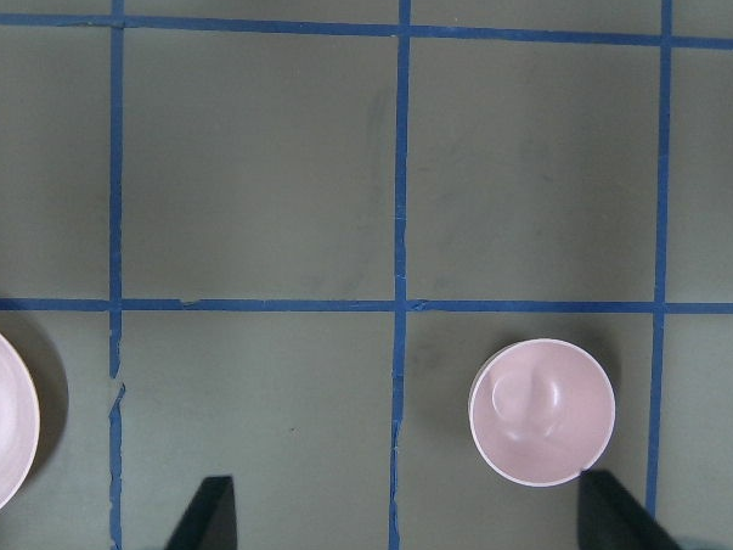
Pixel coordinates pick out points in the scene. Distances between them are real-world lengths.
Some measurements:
Kindly provide the distance between the spot at (x=299, y=20) and the spot at (x=621, y=410). Tell me briefly. Just about 44.5 cm.
40 cm: is the spot at (x=607, y=135) farther than that from the camera? yes
the spot at (x=621, y=410) further than 60 cm from cam no
depth of the spot at (x=368, y=41)
Tell me briefly. About 48.4 cm.
